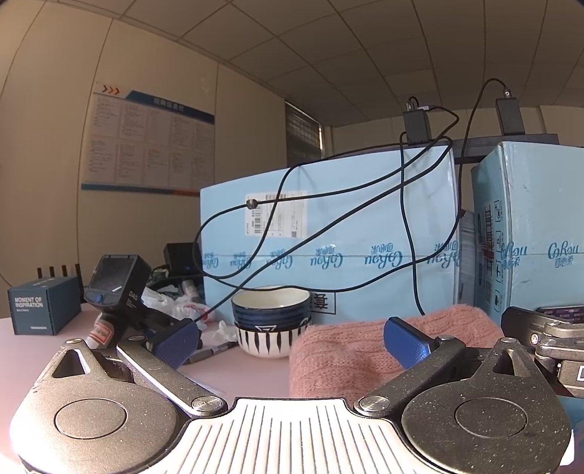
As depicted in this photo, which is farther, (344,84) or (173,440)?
(344,84)

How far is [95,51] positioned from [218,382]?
2.246 metres

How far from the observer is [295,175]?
0.431 metres

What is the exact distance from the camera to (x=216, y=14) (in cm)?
165.1

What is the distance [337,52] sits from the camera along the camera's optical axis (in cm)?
227.1

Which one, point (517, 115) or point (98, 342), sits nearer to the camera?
point (98, 342)

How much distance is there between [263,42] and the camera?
2.101 meters

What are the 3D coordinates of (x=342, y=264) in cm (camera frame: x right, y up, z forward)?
(7.1, -3.9, 39.5)

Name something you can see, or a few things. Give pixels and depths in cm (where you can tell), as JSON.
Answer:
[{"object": "small dark box", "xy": [41, 309]}, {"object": "folded pink knitted garment", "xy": [348, 351], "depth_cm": 21.2}, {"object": "marker pen", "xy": [210, 353], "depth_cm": 37.1}]

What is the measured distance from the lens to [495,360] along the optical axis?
6.7cm

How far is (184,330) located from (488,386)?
0.119 metres

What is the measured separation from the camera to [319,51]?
227.4 cm

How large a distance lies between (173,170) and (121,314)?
190.6 centimetres

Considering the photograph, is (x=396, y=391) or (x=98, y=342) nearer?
(x=396, y=391)

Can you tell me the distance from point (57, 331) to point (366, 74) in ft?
10.618

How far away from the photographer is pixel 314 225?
0.420 metres

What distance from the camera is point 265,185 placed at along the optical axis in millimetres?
462

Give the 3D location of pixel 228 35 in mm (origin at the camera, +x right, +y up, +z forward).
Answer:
(-532, 1718, 1951)
